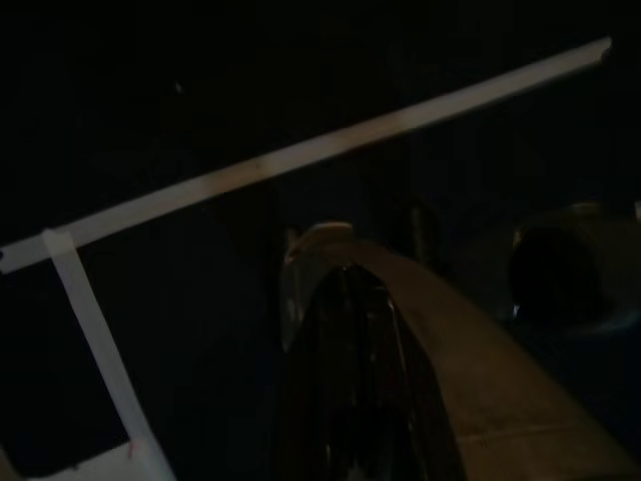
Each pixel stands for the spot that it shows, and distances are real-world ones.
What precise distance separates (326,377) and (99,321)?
0.617 meters

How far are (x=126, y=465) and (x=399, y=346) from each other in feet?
2.338

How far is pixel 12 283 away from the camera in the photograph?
1.834ft

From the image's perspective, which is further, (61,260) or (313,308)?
(61,260)

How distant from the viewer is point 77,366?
23.25 inches

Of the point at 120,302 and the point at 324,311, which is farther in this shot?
the point at 120,302

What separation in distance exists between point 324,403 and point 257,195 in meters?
0.566

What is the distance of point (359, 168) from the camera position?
2.179ft

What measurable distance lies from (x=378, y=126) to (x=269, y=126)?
0.581 feet

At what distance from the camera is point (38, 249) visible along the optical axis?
1.847ft

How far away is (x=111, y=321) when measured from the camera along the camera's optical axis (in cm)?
59.3

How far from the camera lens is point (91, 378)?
597mm

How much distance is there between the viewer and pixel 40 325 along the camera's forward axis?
572mm

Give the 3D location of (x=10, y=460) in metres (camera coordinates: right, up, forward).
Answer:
(-0.456, -0.320, 0.585)

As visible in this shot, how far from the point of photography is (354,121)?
64.2 cm

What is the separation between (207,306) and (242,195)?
0.178m

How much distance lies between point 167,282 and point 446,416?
23.62 inches

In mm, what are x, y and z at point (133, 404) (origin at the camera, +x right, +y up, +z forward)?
(-292, -252, 616)

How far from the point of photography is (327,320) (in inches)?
3.38

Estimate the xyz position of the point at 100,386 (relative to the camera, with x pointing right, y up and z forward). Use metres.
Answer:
(-0.335, -0.219, 0.601)

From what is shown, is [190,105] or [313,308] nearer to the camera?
[313,308]
